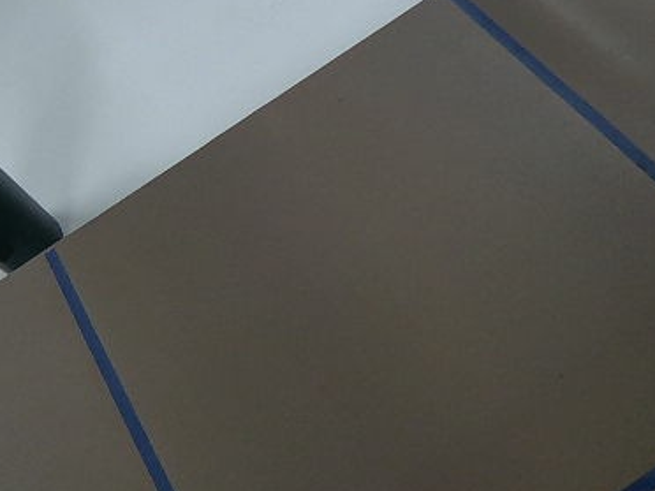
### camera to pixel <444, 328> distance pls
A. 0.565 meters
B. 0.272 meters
A. 0.565 meters

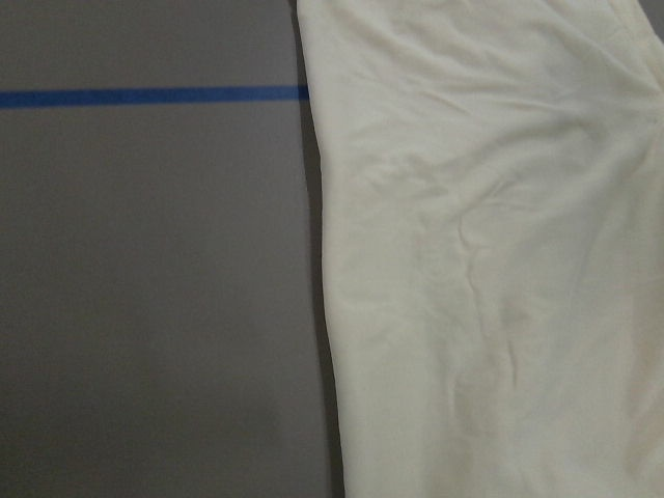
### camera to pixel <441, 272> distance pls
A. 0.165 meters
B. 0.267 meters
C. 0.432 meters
B. 0.267 meters

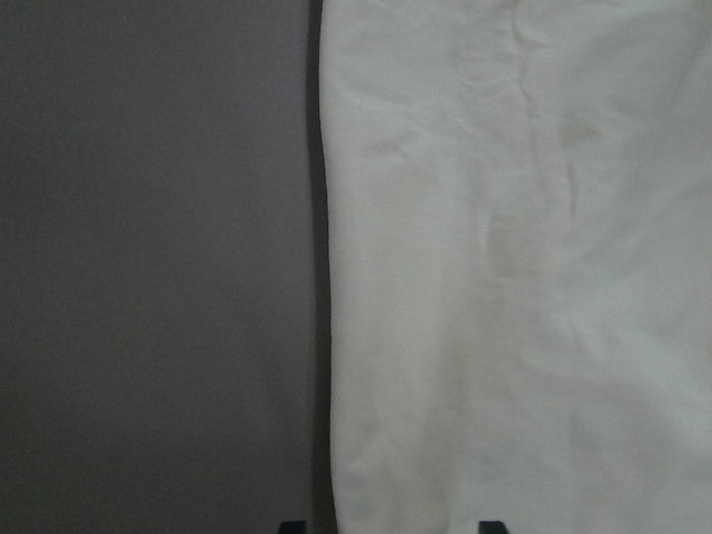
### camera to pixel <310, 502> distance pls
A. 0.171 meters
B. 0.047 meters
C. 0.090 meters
A. 0.171 meters

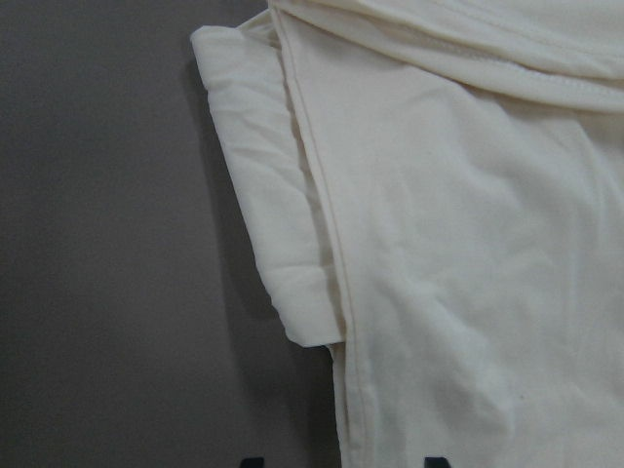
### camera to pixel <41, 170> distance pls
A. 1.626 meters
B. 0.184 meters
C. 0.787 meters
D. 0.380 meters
B. 0.184 meters

